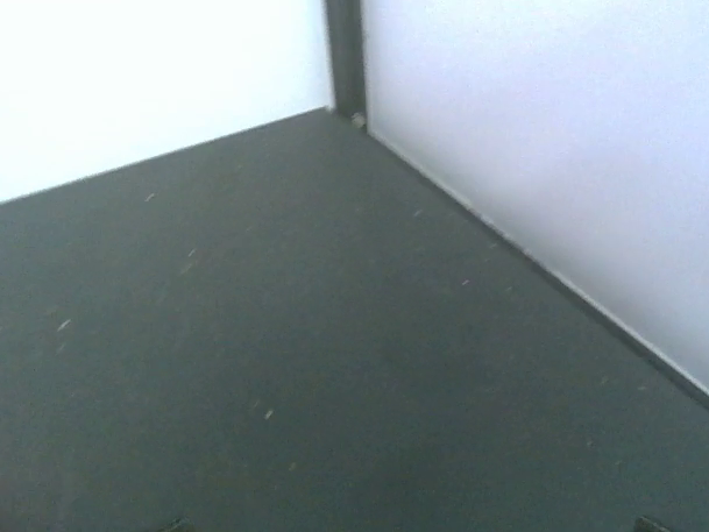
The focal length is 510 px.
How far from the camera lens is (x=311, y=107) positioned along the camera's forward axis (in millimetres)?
509

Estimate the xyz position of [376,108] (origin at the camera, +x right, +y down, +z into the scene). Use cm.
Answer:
(2.3, -14.8, 47.1)

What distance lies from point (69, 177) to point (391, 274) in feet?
0.956

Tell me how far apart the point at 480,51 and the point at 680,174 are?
6.01 inches

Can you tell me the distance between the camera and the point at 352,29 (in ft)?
1.493

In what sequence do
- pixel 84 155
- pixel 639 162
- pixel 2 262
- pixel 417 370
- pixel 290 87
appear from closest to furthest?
pixel 639 162
pixel 417 370
pixel 2 262
pixel 84 155
pixel 290 87

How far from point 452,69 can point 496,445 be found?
254mm

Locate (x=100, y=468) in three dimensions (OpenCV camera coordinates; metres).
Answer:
(-0.125, 0.101, 0.261)

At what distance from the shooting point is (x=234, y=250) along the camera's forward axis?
38.2 centimetres

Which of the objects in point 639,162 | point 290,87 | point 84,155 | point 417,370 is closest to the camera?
point 639,162

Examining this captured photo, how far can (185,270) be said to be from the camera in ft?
1.212

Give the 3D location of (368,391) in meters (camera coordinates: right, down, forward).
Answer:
(0.009, 0.071, 0.283)

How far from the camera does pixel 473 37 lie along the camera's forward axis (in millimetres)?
322

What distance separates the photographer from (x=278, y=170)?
45.9 cm

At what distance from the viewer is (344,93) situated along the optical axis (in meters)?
0.497

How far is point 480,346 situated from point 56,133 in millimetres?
369

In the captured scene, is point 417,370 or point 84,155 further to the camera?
point 84,155

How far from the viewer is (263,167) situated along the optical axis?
46.5cm

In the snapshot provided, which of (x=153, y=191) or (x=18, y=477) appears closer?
(x=18, y=477)

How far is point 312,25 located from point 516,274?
0.295m

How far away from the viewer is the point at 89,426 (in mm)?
279

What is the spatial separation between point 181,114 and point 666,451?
1.450 ft

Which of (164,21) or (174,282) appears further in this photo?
(164,21)
